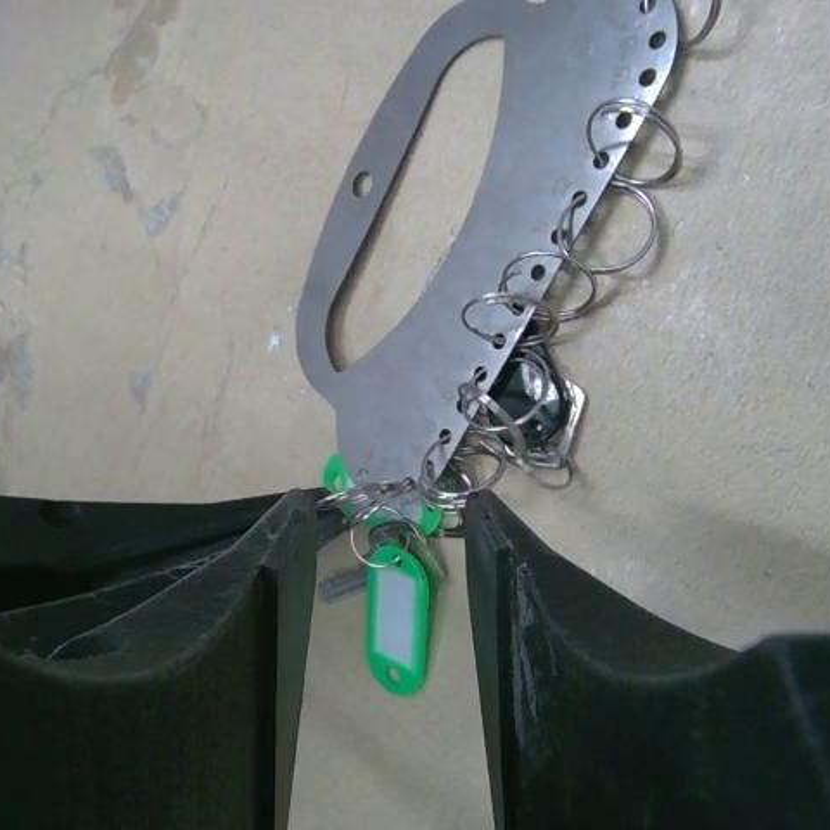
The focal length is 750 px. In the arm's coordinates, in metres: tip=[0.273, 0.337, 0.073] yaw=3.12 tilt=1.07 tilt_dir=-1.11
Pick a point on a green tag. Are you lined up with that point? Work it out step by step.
Green tag: at (396, 649)
Going straight down, the gripper lands at: (543, 485)
Error right in the picture ≈ -0.046 m
Error up in the picture ≈ -0.050 m
Picture right, in the arm's axes = (cos(yaw), sin(yaw)) = (cos(3.12), sin(3.12)) = (-1.000, 0.022)
Picture up, in the arm's axes = (-sin(yaw), cos(yaw)) = (-0.022, -1.000)
Move = error right × picture right + error up × picture up = -0.046 × (-1.000, 0.022) + (-0.050) × (-0.022, -1.000) = (0.047, 0.049) m
New position = tip + move = (0.273, 0.337) + (0.047, 0.049) = (0.320, 0.386) m
Length of the move = √(0.047² + 0.049²) = 0.068 m
Lined up (within 0.02 m)? 0.068 ≥ 0.02, so no
